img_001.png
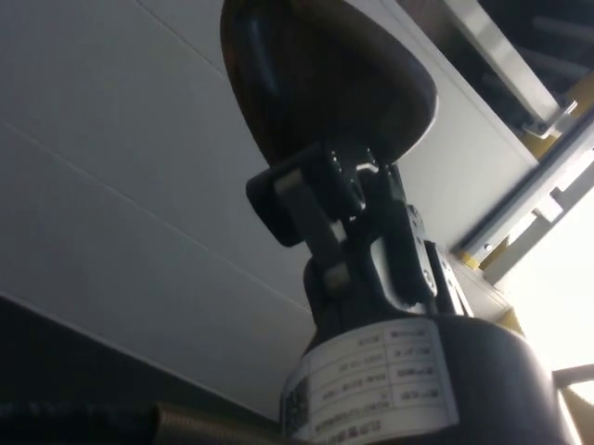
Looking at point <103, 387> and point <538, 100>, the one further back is point <538, 100>.
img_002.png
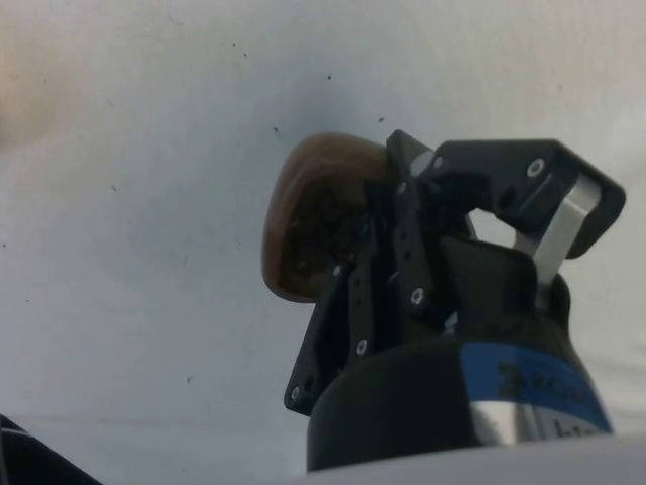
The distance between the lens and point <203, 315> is 54 centimetres.
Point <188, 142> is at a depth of 41 centimetres.
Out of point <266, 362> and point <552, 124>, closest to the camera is point <552, 124>.
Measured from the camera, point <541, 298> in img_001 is 197 centimetres away.
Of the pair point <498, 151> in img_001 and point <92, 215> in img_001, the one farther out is point <498, 151> in img_001.
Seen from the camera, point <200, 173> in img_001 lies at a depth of 143 centimetres.
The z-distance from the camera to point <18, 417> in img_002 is 68 centimetres.
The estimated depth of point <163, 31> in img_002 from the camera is 35 centimetres.
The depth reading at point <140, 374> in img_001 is 158 centimetres.
